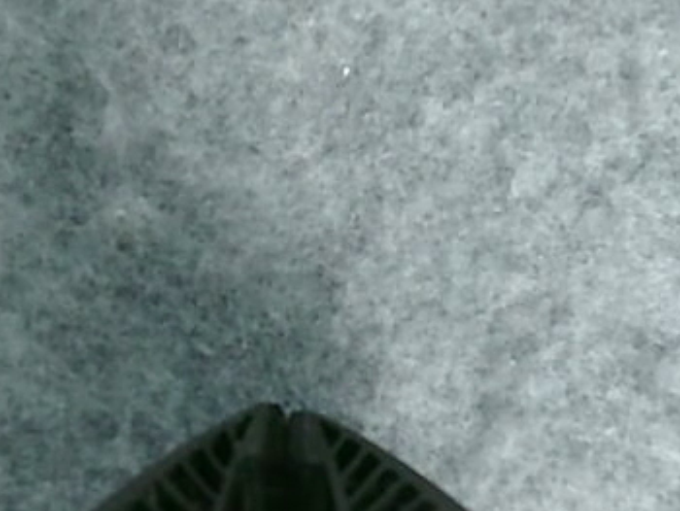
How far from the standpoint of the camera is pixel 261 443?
0.113 m

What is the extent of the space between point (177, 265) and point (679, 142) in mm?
84

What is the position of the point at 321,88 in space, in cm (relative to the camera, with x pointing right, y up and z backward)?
(-0.3, 2.8, -14.5)

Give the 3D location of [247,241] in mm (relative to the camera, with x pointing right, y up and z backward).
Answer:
(-15, 2, -143)

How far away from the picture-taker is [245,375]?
14.2 cm

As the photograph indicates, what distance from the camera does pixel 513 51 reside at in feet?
0.479

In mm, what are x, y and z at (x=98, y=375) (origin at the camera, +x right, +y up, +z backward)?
(-38, -19, -141)

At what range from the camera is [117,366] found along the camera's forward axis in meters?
0.141

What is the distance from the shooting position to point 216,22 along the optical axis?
14.8cm

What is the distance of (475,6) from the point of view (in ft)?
0.482

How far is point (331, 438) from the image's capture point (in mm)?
118

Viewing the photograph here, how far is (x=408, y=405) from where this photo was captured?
140 millimetres

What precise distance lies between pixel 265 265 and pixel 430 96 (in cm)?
3.9

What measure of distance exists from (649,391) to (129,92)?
0.319 ft

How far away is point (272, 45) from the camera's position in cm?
14.7

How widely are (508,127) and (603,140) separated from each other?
16 mm

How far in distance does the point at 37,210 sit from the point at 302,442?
0.061 meters

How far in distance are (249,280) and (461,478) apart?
0.046m
